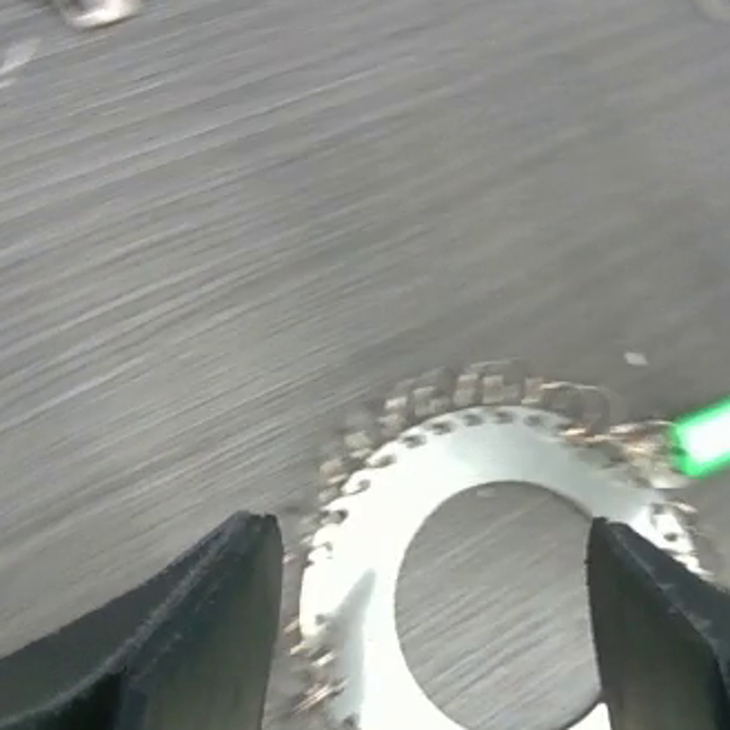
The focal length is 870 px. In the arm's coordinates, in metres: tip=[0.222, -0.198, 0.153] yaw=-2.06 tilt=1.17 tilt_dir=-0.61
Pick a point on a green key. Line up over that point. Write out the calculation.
Green key: at (728, 431)
Where the gripper would land: (323, 602)
Error right in the image ≈ 0.149 m
Error up in the image ≈ 0.066 m
Image right, in the arm's axes = (cos(yaw), sin(yaw)) = (cos(-2.06), sin(-2.06)) = (-0.470, -0.883)
Image up, in the arm's axes = (-sin(yaw), cos(yaw)) = (0.883, -0.470)
Move = error right × image right + error up × image up = 0.149 × (-0.470, -0.883) + 0.066 × (0.883, -0.470) = (-0.012, -0.163) m
Goal = tip + move = (0.222, -0.198) + (-0.012, -0.163) = (0.210, -0.361) m
Distance to move = √((-0.012)² + (-0.163)²) = 0.163 m
Lined up to begin with (within 0.02 m)? 0.163 ≥ 0.02, so no
